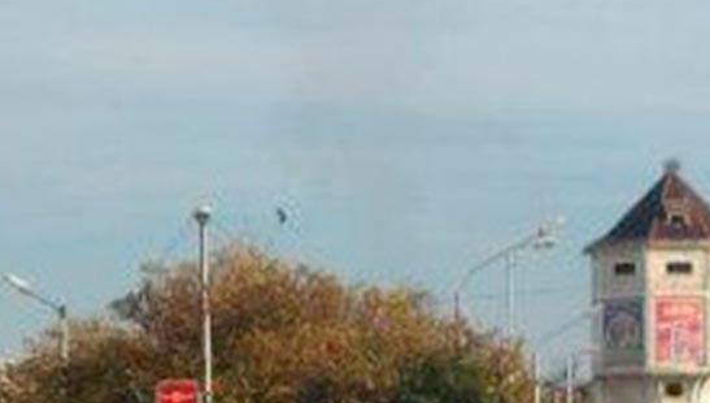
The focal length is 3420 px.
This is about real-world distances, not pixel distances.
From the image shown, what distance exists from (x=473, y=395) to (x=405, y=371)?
4.42ft

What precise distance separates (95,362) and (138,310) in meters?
1.45

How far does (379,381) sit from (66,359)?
7.28m

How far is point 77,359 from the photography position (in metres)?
67.8

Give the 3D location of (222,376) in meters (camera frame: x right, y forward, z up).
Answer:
(-2.49, 64.44, -3.29)

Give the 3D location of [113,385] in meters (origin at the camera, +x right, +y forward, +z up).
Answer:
(-4.69, 66.47, -3.57)

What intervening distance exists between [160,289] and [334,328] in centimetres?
416

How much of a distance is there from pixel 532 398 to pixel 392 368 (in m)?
11.4

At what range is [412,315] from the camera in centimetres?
6767

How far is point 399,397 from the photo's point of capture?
207 feet

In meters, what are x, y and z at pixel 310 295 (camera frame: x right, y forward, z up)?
(-0.86, 66.45, -1.83)

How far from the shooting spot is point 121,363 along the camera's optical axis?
6672 centimetres

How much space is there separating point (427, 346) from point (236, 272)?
431 cm

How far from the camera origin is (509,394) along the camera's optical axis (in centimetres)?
6590

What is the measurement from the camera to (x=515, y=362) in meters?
67.7

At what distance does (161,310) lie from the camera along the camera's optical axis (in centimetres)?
6697

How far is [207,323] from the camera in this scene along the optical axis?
5715 cm

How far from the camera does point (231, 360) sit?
65316mm
